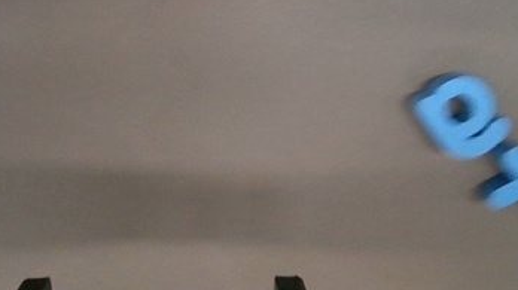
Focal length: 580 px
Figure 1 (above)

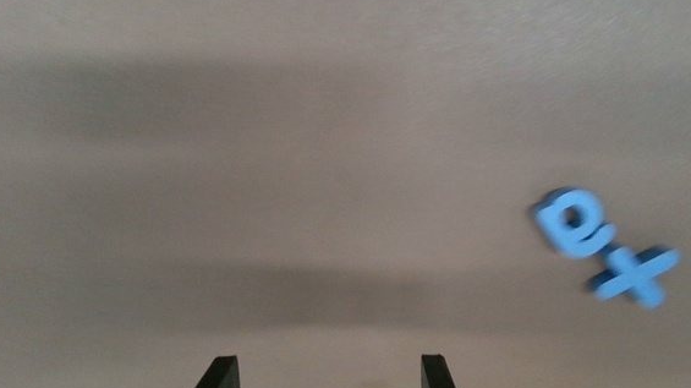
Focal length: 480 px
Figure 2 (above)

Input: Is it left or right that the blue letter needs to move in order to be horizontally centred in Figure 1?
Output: left
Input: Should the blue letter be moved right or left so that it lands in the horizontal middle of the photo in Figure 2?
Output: left
